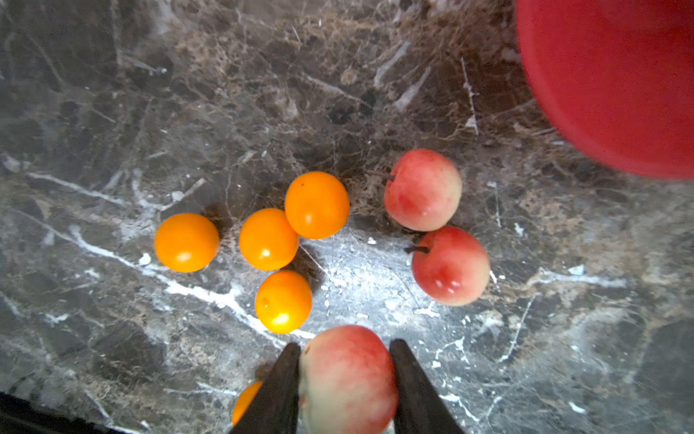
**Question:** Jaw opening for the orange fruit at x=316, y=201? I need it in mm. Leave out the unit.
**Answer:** 32

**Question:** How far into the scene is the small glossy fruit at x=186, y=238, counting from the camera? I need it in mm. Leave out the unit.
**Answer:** 138

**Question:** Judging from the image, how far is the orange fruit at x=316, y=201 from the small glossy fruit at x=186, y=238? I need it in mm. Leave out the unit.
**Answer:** 81

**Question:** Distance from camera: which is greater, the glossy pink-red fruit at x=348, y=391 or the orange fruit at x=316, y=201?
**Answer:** orange fruit

